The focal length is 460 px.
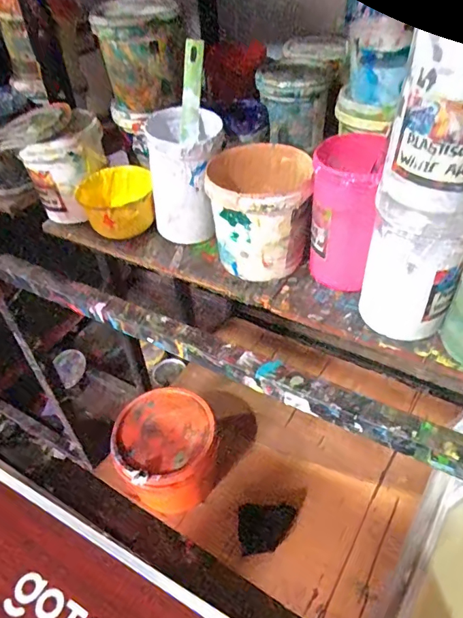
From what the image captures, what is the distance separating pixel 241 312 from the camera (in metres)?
0.544

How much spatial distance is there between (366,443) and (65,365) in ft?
2.704

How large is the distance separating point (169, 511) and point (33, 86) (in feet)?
2.756

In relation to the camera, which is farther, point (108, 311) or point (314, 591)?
point (314, 591)

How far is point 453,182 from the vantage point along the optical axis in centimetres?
35.2

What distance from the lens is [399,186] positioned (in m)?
0.382

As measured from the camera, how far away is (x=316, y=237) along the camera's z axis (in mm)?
521

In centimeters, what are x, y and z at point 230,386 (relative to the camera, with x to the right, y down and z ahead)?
(-0.3, 20.1, 120.0)

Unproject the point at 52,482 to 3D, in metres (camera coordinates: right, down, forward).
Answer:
(-0.432, 0.417, 1.115)

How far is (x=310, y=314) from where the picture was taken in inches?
20.62

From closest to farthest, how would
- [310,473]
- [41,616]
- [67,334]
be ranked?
[41,616]
[310,473]
[67,334]

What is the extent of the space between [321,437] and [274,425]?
11.3 centimetres

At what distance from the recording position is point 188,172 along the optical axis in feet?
1.789

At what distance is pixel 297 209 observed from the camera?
0.510m

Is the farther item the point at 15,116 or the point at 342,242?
the point at 15,116

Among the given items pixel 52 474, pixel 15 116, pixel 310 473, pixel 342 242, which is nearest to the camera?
pixel 342 242

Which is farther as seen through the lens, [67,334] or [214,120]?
[67,334]

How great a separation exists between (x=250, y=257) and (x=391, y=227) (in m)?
0.181

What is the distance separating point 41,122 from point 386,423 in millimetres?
581

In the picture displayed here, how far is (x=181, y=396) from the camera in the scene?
98.9 centimetres

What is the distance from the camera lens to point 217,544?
0.947 metres

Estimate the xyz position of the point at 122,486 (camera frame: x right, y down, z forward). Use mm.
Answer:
(-233, 381, 993)

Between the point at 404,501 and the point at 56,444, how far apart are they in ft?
2.688
